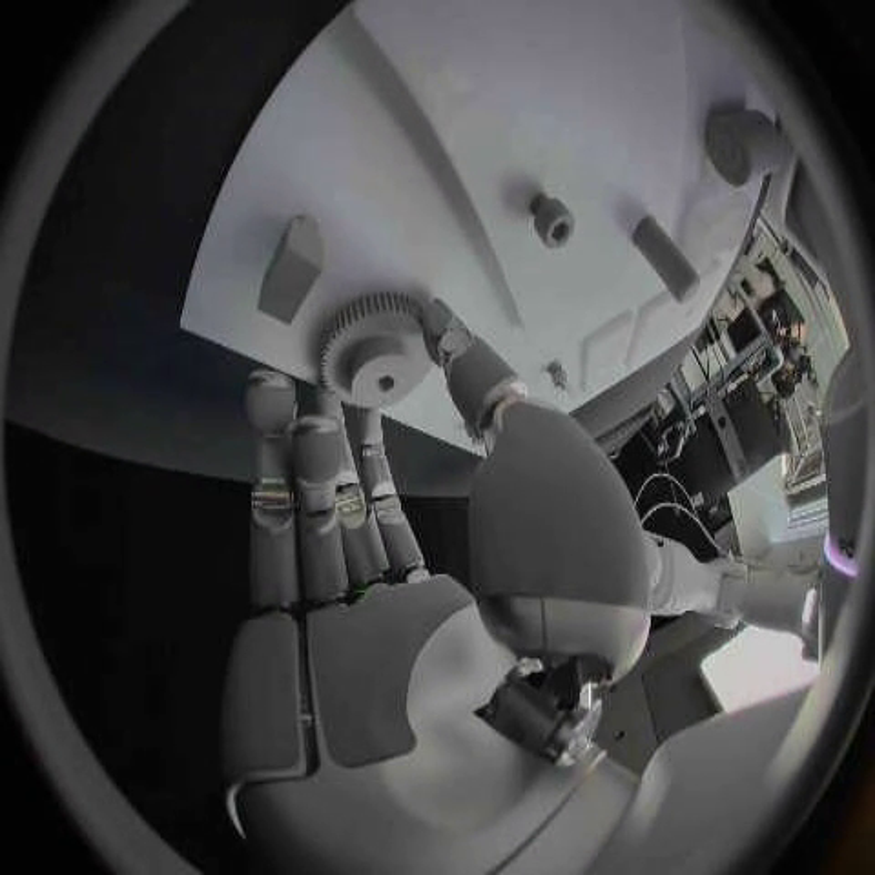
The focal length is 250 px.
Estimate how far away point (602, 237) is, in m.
0.085
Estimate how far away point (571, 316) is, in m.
0.139
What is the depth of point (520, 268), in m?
0.094
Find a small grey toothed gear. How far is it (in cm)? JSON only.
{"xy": [372, 354], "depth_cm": 10.8}
